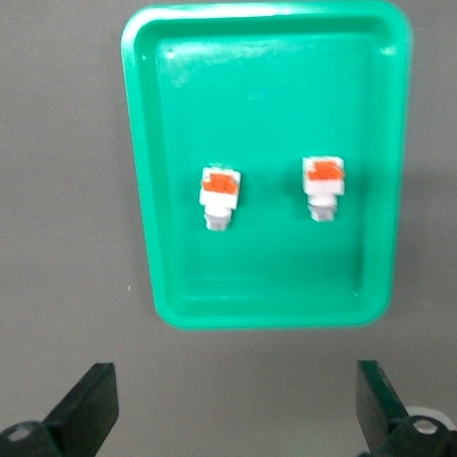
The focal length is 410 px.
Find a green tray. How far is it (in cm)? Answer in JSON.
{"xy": [250, 88], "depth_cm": 41.1}
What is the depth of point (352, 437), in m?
0.565
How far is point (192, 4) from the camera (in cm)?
36.7
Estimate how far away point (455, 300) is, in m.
0.492
